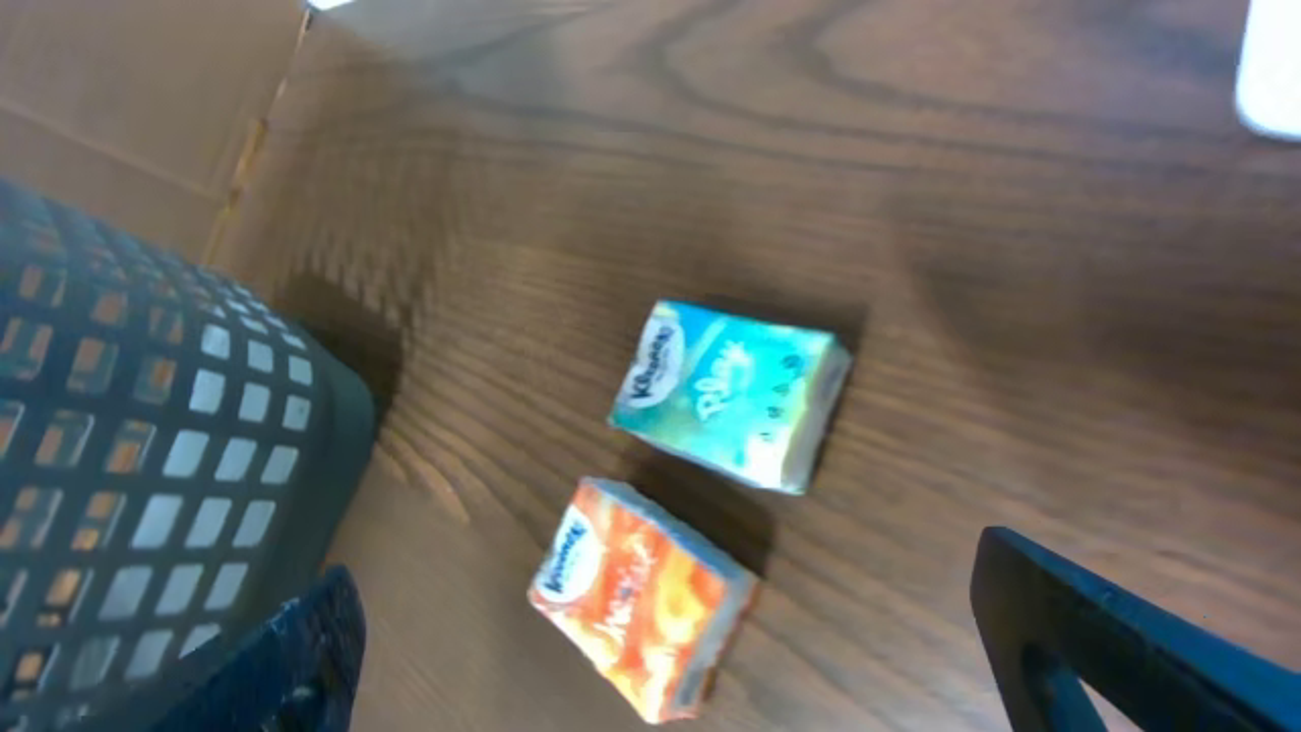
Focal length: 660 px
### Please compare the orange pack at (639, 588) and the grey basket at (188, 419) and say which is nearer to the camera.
I'd say the orange pack.

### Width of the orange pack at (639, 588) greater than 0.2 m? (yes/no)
No.

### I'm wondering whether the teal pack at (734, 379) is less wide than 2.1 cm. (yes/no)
No.

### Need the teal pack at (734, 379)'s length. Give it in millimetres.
It measures roughly 74 mm.

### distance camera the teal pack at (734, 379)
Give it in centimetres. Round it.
About 22 cm from the camera.

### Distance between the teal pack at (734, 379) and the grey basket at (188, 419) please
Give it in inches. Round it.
Straight line: 10 in.

